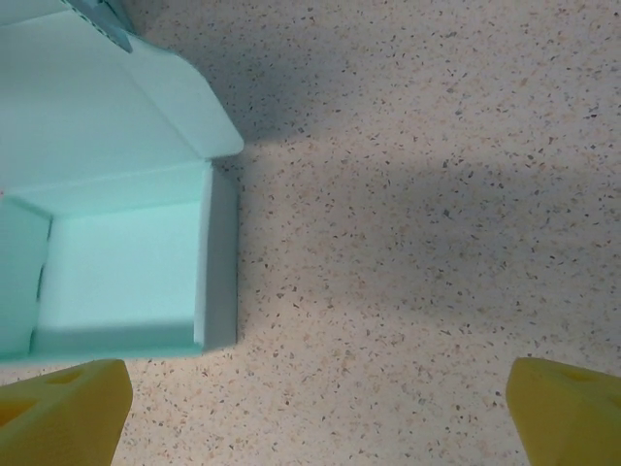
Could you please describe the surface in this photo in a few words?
A pale, speckled surface

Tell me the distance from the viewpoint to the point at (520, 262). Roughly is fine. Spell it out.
Twenty-one centimetres

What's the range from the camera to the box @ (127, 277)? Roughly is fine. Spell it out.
Twenty-six centimetres

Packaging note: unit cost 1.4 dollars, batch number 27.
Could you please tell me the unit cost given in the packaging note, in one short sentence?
The unit cost is 1.4 dollars.

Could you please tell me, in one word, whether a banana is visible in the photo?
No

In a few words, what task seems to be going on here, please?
Possibly folding or closing a box

